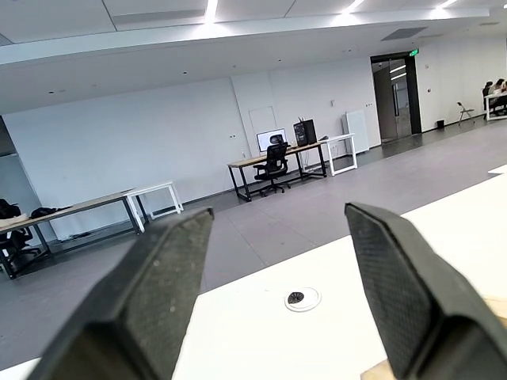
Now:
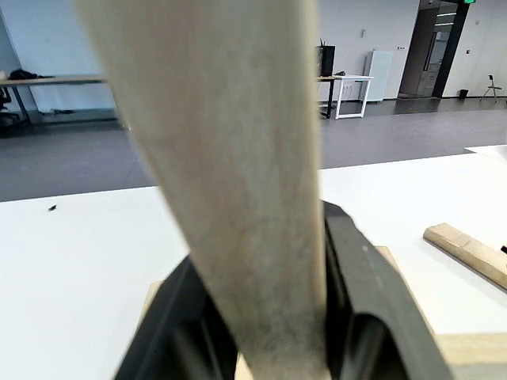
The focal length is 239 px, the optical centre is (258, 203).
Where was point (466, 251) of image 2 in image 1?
out of view
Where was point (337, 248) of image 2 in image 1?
on the gripper
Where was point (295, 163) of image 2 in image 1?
moved
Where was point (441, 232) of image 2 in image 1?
out of view
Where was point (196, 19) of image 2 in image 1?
out of view
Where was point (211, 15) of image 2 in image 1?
out of view
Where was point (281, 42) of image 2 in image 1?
out of view
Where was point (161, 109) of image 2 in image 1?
out of view
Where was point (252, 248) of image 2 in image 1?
out of view
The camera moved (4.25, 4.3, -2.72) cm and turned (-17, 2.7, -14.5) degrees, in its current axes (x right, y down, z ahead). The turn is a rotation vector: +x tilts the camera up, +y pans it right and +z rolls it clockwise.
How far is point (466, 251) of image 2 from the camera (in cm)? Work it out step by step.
Match in image 1: out of view, so can't triangulate
Estimated depth ≈ 30.8 cm
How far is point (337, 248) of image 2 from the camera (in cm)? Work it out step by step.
Match in image 1: it moves with the camera, so can't triangulate
Estimated depth ≈ 6.1 cm
